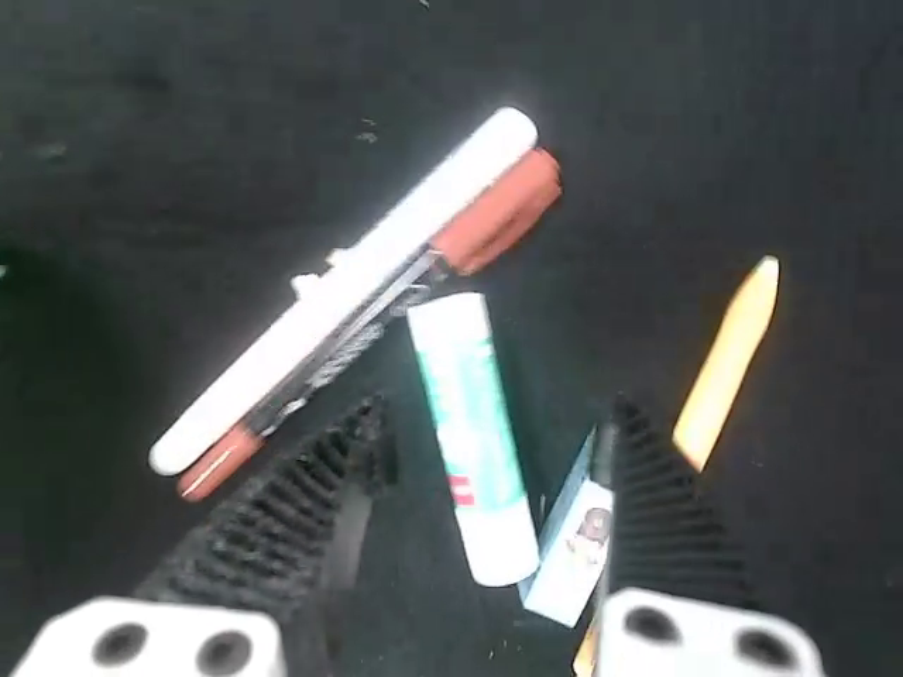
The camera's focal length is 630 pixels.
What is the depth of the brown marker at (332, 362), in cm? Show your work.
Real span: about 14.7 cm
Endpoints: (180, 495), (558, 166)
Span in pixels = sqrt((558 - 180)^2 + (495 - 166)^2) = 501 px
Distance = focal length * real span / span in pixels = 630 * 14.7 / 501 = 18.5 cm
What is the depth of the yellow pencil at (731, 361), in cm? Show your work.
Real span: about 1.2 cm
Endpoints: (709, 351), (747, 369)
Span in pixels = sqrt((747 - 709)^2 + (369 - 351)^2) = 42 px
Distance = focal length * real span / span in pixels = 630 * 1.2 / 42 = 18.0 cm
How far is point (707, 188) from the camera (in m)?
0.19
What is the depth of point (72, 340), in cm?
18.9
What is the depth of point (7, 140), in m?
0.18
